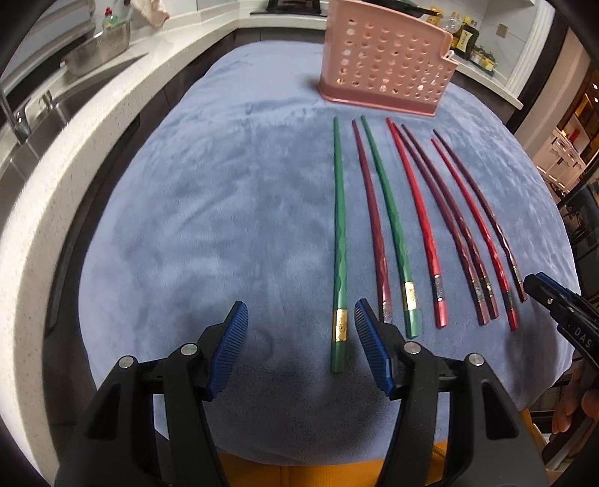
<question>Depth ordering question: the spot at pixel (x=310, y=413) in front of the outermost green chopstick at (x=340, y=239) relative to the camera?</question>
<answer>Yes</answer>
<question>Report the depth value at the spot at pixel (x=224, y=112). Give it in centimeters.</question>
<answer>About 22.8 centimeters from the camera.</answer>
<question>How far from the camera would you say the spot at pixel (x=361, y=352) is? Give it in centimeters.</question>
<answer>Close to 13.1 centimeters.</answer>
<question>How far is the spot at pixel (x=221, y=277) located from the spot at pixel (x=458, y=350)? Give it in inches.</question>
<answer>About 7.2 inches.</answer>
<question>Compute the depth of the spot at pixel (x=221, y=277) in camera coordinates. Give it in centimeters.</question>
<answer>Estimated at 14.7 centimeters.</answer>
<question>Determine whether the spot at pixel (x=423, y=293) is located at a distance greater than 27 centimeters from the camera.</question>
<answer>No</answer>
